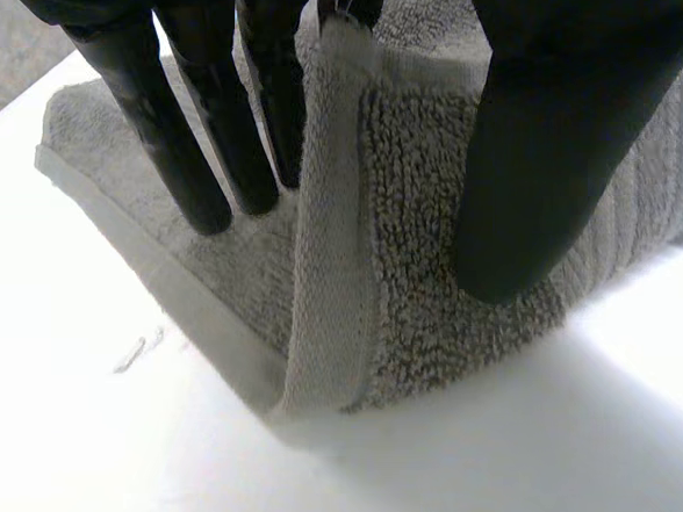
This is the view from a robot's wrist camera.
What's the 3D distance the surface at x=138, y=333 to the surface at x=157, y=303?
1.4 centimeters

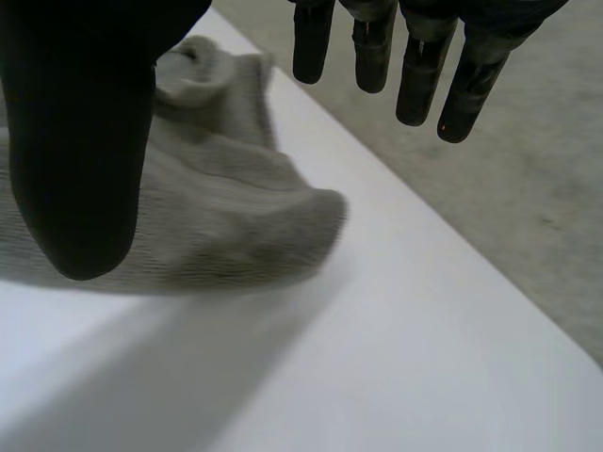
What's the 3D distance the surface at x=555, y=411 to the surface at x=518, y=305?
17.9 centimeters

